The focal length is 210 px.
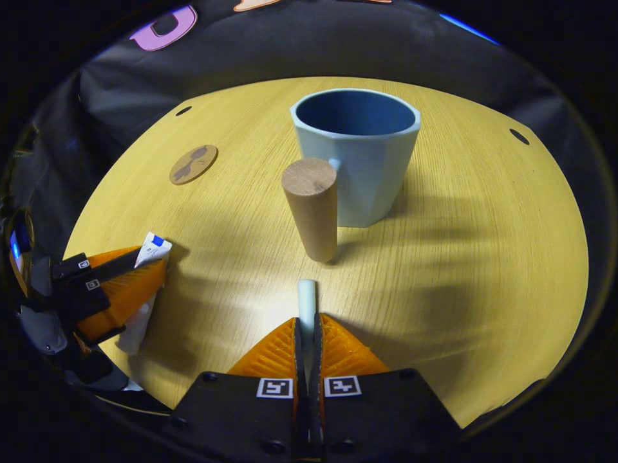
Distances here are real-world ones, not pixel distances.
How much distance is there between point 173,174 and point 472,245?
0.375m

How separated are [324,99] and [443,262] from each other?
16.6 cm

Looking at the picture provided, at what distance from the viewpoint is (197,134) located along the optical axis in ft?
1.000

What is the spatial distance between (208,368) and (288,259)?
0.439ft

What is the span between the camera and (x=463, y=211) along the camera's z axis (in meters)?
0.157

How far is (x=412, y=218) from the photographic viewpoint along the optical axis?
162 millimetres

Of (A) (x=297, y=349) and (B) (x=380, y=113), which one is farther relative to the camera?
(B) (x=380, y=113)

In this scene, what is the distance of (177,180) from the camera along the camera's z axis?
9.31 inches

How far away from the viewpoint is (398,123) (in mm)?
113

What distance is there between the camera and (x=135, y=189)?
0.864 feet

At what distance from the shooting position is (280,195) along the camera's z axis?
195 mm

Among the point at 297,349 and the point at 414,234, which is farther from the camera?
the point at 414,234

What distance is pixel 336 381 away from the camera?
0.059 m

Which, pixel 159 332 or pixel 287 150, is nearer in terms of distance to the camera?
pixel 159 332

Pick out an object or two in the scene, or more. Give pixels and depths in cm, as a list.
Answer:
- toothbrush (306, 297): 13.9 cm
- cup (355, 154): 9.1 cm

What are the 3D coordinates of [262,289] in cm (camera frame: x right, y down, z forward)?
(-3.7, 5.2, 15.4)

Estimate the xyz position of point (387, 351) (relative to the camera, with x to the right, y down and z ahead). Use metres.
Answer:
(0.057, 0.096, 0.116)

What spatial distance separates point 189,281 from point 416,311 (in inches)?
7.71
